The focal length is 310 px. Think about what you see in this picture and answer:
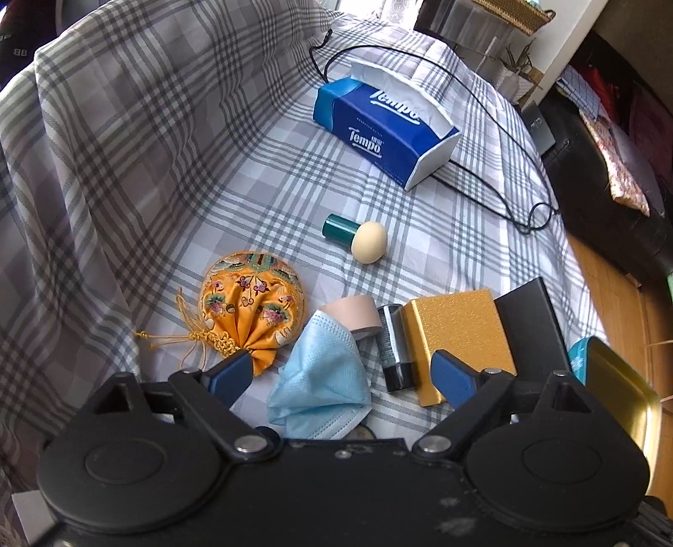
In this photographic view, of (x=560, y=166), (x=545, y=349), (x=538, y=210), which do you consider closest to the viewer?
(x=545, y=349)

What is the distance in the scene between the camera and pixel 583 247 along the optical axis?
3.578 ft

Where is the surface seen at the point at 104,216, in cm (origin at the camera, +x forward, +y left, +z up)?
(17.9, 17.8, 4.5)

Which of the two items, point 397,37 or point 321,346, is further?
point 397,37

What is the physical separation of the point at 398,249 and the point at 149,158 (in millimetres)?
244

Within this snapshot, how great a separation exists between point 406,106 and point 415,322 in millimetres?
244

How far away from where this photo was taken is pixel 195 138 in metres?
0.254

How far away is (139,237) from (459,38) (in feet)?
3.109

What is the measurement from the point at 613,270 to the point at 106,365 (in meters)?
1.750

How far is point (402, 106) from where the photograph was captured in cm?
32.1

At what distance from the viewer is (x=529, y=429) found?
0.190 feet

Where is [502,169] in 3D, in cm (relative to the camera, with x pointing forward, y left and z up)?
(42.6, -24.4, 16.7)

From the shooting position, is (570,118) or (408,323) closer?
(408,323)

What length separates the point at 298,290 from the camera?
22.9 centimetres

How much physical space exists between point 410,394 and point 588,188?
1.111 meters

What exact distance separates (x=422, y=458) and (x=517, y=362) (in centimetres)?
25.9

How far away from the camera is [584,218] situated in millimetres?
973

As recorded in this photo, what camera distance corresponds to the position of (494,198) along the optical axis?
15.39 inches

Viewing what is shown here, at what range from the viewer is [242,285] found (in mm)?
207

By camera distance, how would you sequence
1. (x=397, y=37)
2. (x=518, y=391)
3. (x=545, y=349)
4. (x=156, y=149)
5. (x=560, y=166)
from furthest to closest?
(x=560, y=166) > (x=397, y=37) > (x=545, y=349) > (x=156, y=149) > (x=518, y=391)

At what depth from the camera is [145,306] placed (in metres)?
0.223

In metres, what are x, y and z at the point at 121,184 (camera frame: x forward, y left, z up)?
(0.187, 0.169, 0.070)

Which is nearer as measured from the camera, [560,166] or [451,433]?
[451,433]
